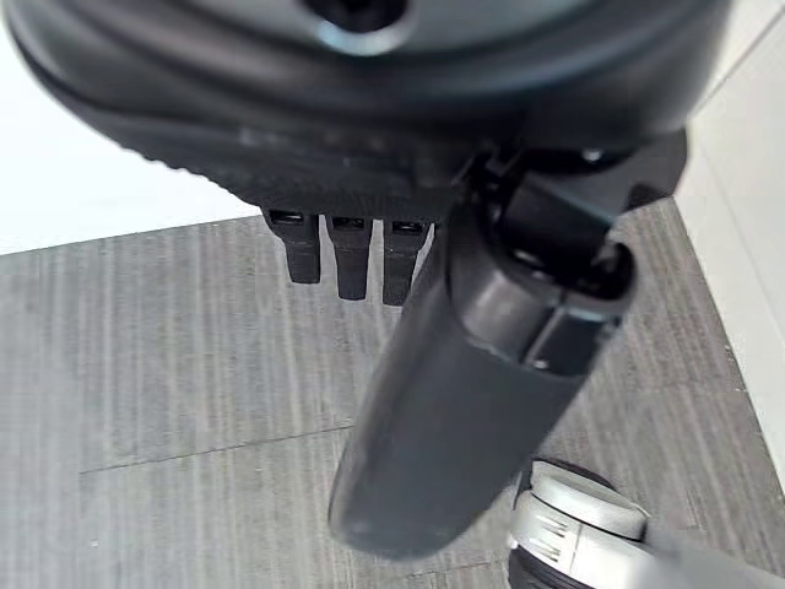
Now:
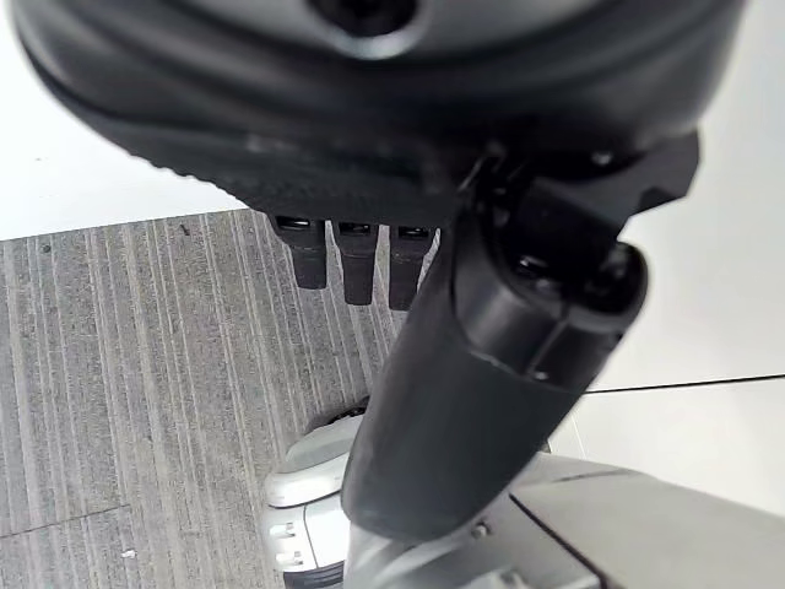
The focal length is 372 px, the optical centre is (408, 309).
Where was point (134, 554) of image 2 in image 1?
hidden
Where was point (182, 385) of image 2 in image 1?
hidden
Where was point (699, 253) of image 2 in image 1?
out of view
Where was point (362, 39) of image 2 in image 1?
moved
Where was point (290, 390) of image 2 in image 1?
hidden
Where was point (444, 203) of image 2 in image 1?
on the gripper
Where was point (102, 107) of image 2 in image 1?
on the gripper
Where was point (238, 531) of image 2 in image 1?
hidden
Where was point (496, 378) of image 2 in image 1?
on the gripper
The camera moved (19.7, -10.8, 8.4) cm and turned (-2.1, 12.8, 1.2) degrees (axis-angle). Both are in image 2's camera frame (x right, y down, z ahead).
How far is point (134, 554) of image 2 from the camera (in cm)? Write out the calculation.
In image 1: hidden, so can't triangulate
Depth by eye ≈ 51.1 cm
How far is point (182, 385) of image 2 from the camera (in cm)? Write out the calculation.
In image 1: hidden, so can't triangulate
Depth by eye ≈ 56.2 cm
